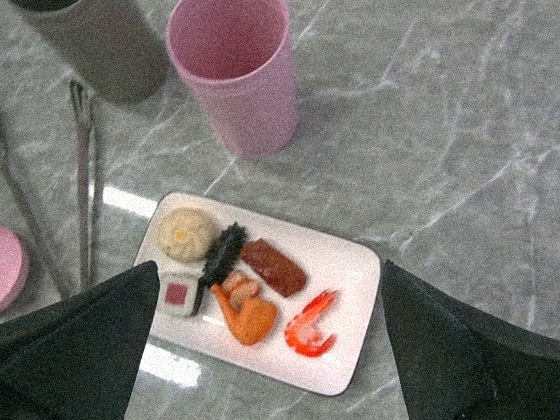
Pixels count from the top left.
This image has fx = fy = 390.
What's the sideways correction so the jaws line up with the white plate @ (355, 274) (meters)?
0.081 right

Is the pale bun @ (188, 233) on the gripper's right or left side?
left

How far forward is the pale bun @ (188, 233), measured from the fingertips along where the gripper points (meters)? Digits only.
0.166

